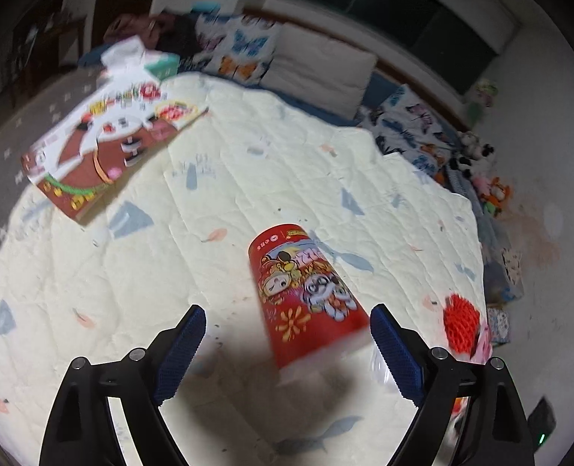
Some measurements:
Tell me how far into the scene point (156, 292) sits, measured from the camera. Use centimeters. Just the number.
17.1
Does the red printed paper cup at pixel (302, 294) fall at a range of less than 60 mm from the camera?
No
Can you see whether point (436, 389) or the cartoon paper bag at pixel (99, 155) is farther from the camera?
cartoon paper bag at pixel (99, 155)
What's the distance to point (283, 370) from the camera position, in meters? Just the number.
0.131
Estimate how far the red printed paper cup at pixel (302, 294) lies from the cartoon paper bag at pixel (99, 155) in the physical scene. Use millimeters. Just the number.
283
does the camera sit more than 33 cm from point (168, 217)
No
